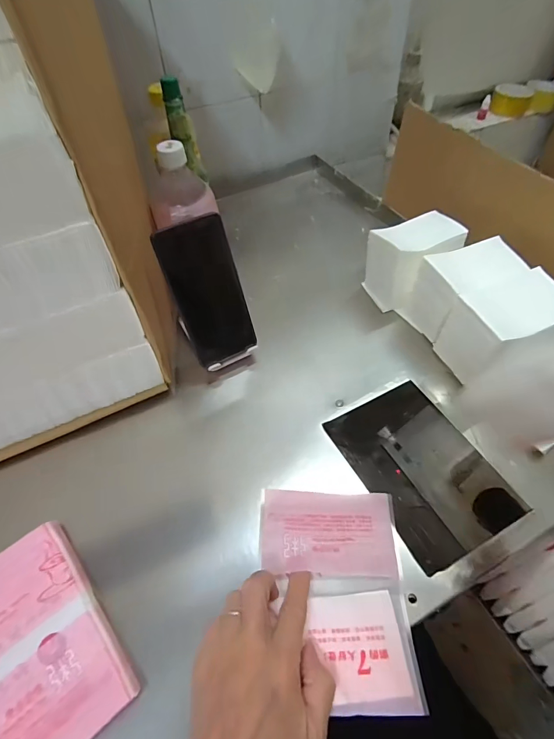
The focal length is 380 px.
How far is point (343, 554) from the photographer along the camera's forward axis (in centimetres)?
34.3

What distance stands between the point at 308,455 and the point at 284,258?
1.037 feet

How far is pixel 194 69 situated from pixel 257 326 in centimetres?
41.4

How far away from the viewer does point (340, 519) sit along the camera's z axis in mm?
360

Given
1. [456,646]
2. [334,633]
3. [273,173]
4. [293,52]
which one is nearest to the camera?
[334,633]

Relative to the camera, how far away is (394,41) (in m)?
0.681

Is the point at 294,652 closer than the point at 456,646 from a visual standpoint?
Yes

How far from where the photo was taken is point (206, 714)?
0.810ft

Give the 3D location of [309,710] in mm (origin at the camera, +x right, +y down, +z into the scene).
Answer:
(21, 225, 254)

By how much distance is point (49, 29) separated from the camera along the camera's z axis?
23.7 centimetres

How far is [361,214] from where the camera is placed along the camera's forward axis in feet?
2.197

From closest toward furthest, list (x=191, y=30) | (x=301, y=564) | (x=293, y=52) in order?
1. (x=301, y=564)
2. (x=191, y=30)
3. (x=293, y=52)

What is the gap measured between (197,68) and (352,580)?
2.349 ft

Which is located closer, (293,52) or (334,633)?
(334,633)

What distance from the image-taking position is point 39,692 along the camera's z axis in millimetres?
277

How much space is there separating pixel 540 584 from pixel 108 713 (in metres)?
0.399

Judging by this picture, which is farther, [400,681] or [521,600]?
[521,600]

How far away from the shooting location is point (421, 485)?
0.540 metres

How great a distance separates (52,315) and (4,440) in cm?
15.7

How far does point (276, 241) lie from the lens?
25.49 inches

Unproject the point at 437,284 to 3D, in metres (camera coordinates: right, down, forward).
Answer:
(0.182, -0.096, 0.436)

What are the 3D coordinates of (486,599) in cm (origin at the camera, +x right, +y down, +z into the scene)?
(22.0, 24.2, 40.4)

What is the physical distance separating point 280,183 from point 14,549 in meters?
0.700
